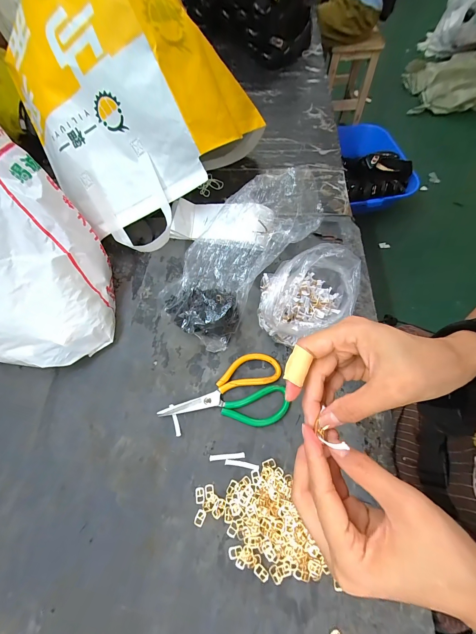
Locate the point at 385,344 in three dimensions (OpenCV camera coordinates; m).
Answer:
(0.107, 0.020, 0.194)

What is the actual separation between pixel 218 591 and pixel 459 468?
310mm

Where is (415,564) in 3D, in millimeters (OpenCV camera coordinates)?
(99, 138, 149)

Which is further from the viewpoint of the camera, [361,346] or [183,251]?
[183,251]

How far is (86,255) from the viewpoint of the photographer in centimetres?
43.6

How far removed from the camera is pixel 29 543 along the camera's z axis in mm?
352

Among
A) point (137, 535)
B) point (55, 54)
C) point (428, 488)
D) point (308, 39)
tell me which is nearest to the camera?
point (428, 488)

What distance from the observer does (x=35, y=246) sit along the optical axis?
39.7 cm

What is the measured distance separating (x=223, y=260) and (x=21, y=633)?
51.9 centimetres

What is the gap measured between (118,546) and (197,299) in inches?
13.69

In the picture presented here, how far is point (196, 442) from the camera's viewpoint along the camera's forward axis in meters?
0.397

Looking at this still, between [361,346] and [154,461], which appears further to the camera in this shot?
[154,461]

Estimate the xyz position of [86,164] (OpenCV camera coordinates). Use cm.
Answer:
(-26.6, -26.8, 47.1)

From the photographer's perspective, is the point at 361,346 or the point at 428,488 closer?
the point at 361,346

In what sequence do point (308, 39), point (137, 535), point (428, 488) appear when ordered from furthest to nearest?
point (308, 39)
point (137, 535)
point (428, 488)

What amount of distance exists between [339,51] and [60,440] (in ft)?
6.091

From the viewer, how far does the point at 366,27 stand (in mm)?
1297

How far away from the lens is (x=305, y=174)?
585 mm

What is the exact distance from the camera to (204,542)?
13.65 inches

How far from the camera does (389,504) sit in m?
0.164

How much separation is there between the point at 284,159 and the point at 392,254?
1079mm

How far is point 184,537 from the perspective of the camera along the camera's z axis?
1.154 ft

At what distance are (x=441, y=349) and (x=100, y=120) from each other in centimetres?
57.1
